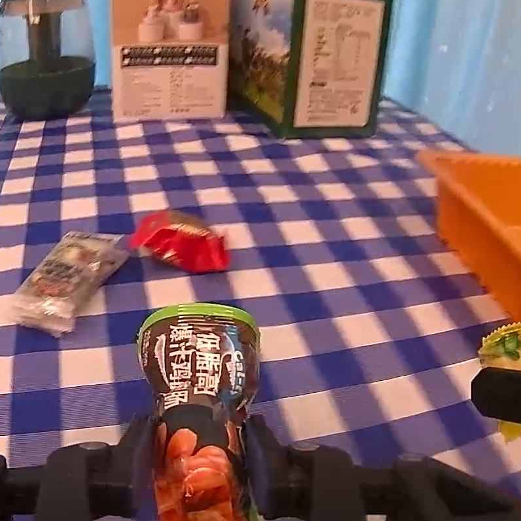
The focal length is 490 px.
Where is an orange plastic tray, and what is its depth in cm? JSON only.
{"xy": [497, 239], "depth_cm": 28.8}
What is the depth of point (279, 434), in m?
0.23
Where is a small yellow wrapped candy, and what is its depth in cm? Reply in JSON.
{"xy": [506, 347], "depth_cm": 16.3}
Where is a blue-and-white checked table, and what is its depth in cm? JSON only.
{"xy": [346, 311], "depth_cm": 30.6}
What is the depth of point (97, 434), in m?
0.23
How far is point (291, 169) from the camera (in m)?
0.45
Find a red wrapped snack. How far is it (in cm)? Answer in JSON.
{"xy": [180, 243], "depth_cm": 31.6}
